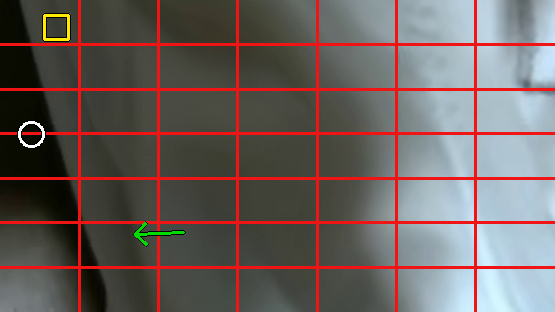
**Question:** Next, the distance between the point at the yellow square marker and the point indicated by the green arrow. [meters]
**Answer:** approximately 0.04 metres

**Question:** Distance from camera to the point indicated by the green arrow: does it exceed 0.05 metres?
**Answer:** yes

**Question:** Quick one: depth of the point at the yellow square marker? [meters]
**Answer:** approximately 0.10 metres

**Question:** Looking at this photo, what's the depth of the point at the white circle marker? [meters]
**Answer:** approximately 0.10 metres

